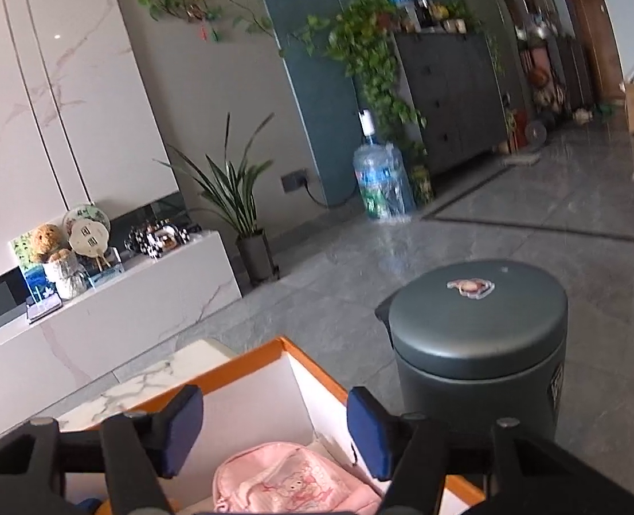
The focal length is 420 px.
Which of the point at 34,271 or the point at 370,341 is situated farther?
the point at 34,271

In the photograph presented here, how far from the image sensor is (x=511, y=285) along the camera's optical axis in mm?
517

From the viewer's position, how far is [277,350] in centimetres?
31.7

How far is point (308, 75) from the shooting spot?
85.96 inches

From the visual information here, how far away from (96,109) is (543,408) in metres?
1.798

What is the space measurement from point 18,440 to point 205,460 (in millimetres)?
267

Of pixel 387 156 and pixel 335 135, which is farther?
pixel 335 135

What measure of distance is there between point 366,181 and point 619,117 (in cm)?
376.6

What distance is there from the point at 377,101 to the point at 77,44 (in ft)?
5.124

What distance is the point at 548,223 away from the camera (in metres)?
1.704

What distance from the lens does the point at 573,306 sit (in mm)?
1097

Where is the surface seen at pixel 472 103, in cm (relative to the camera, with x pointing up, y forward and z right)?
(104.0, 263.9, 105.3)

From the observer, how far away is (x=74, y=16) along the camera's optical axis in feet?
4.622

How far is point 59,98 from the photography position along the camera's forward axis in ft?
4.710

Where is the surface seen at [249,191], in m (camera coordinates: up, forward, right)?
(0.279, 1.766, -0.279)

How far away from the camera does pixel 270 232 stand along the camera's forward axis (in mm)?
2178

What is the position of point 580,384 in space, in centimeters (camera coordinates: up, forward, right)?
(-26.8, 81.1, 60.4)

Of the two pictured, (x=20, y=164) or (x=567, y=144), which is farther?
(x=567, y=144)

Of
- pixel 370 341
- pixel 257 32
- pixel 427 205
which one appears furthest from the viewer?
pixel 427 205

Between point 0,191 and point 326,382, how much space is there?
165.8cm

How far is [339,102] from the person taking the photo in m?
2.332

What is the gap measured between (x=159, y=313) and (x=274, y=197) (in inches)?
34.93

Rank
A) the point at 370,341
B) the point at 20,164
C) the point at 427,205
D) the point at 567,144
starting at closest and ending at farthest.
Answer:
the point at 370,341
the point at 20,164
the point at 427,205
the point at 567,144
